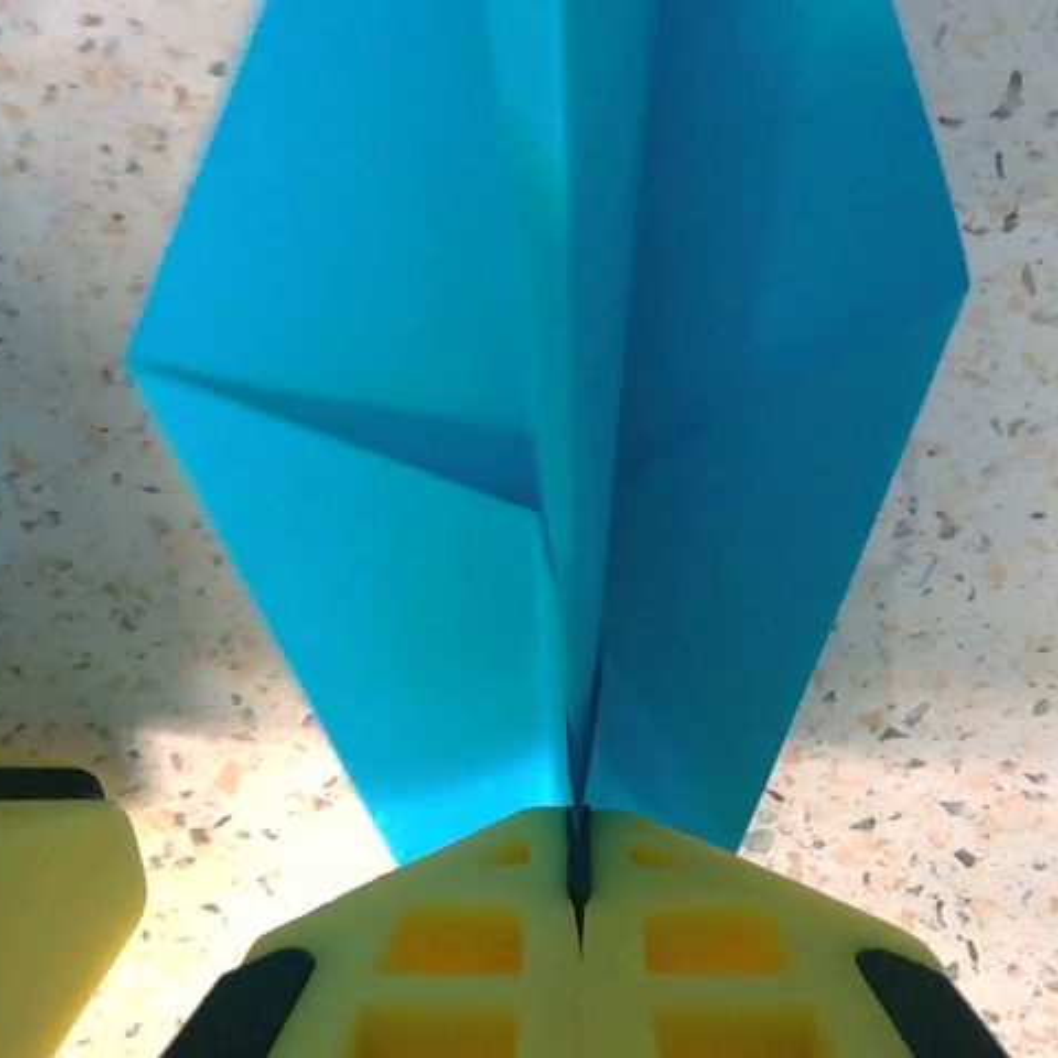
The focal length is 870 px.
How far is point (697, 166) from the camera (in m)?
0.09
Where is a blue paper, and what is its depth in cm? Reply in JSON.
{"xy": [554, 307], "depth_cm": 8.9}
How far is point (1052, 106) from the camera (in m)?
0.10
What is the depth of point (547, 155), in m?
0.09
